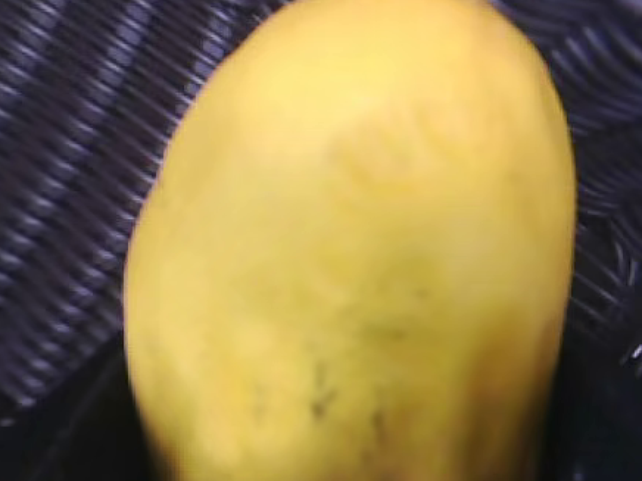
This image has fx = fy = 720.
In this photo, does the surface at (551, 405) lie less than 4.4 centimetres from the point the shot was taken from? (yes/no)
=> No
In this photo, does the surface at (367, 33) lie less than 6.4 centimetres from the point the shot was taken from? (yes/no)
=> No
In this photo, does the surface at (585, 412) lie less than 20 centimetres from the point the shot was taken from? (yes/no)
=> Yes
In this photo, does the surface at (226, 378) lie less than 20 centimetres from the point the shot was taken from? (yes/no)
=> Yes
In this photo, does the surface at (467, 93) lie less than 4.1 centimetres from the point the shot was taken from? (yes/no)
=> No
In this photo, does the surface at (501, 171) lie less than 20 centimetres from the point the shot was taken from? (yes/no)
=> Yes
